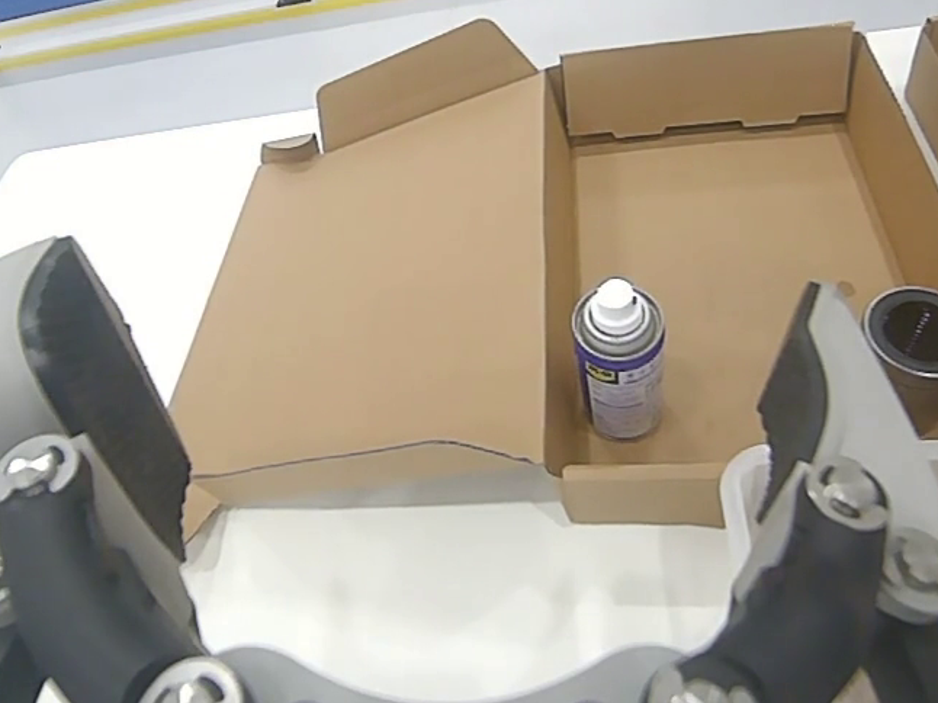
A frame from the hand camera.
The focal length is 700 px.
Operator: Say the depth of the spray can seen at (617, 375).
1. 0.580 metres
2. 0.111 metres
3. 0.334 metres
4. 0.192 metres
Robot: 3. 0.334 metres
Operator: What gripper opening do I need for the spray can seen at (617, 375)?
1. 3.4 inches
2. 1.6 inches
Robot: 2. 1.6 inches
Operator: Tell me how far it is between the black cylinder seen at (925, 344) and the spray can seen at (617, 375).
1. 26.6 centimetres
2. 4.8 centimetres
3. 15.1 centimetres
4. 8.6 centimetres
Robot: 3. 15.1 centimetres
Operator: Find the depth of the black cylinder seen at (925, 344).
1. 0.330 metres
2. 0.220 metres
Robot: 1. 0.330 metres
